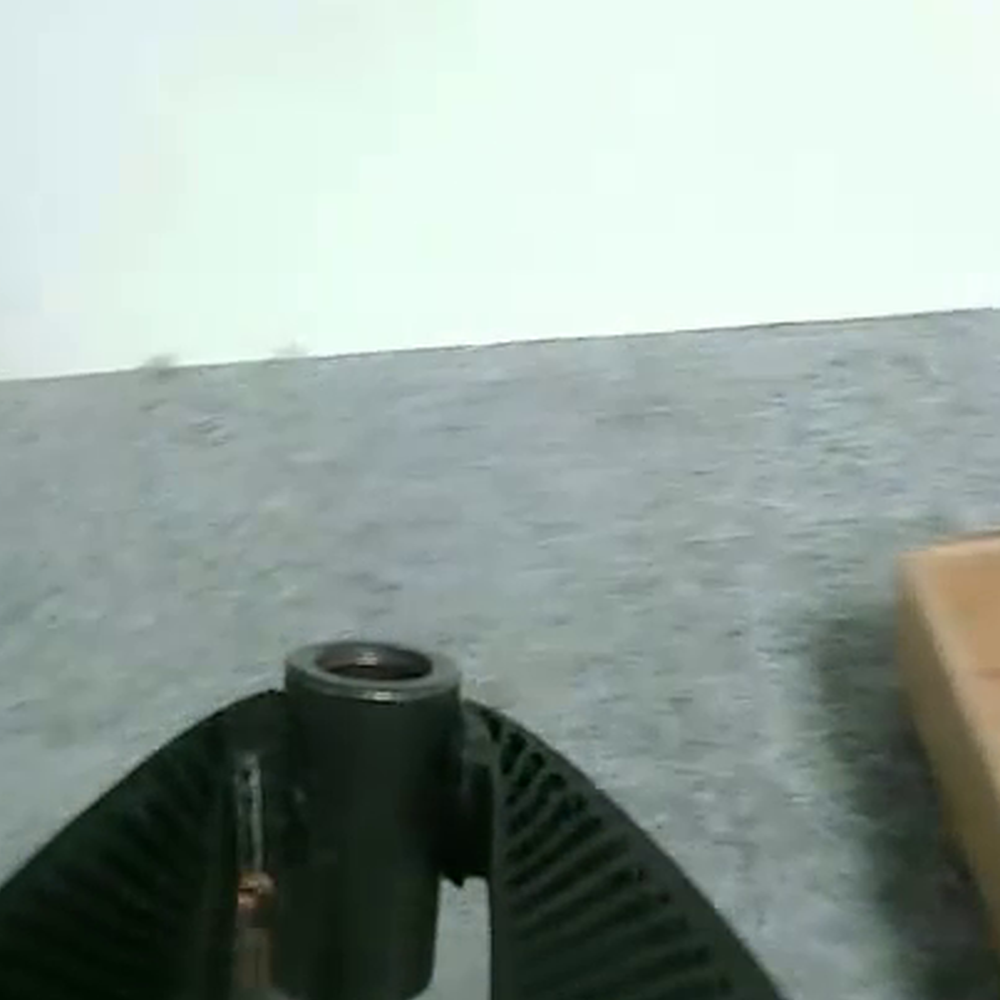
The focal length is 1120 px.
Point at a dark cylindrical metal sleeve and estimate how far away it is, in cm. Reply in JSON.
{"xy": [361, 847], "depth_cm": 11.6}
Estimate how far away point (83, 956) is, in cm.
8.5
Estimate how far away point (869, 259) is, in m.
0.408
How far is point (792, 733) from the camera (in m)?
0.262
